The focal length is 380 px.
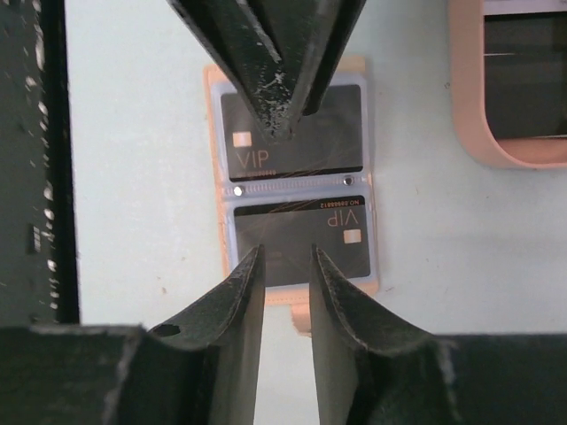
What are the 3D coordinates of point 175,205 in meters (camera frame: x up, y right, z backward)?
(0.004, -0.071, -0.252)

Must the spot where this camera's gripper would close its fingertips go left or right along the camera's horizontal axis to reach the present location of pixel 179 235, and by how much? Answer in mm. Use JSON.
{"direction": "left", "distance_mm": 70}

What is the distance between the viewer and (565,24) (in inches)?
9.60

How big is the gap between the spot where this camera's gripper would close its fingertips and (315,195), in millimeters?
102

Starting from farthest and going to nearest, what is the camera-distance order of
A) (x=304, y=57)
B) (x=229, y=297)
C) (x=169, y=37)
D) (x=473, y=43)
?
1. (x=169, y=37)
2. (x=473, y=43)
3. (x=304, y=57)
4. (x=229, y=297)

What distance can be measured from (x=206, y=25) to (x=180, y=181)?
0.130 meters

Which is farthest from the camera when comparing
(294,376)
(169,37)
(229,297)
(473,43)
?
(294,376)

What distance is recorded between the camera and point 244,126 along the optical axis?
233 mm

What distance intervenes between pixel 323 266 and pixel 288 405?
0.187 meters

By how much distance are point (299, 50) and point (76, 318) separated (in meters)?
0.227

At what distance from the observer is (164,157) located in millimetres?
249

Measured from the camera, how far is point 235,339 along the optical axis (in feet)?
0.252

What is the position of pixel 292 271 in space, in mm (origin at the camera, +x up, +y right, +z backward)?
(-38, 6, -249)

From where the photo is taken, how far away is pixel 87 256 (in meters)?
0.251

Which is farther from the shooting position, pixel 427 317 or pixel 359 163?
pixel 427 317

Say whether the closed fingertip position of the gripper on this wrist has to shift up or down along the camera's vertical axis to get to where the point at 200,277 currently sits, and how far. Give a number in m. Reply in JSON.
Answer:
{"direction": "down", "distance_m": 0.027}

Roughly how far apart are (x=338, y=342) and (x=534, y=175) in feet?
0.835

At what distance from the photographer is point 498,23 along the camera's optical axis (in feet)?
0.793

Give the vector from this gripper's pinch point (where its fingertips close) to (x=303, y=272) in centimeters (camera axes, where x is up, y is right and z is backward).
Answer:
(-2.2, 1.2, -10.0)

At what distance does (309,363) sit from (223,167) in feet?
0.481

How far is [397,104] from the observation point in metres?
0.255

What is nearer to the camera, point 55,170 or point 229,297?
point 229,297

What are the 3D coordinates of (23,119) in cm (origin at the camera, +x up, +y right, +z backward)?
(5.9, -16.4, -24.1)

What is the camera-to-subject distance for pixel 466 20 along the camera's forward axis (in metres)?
0.223

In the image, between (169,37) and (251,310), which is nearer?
(251,310)

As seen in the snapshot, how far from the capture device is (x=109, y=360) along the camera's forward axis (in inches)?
1.26
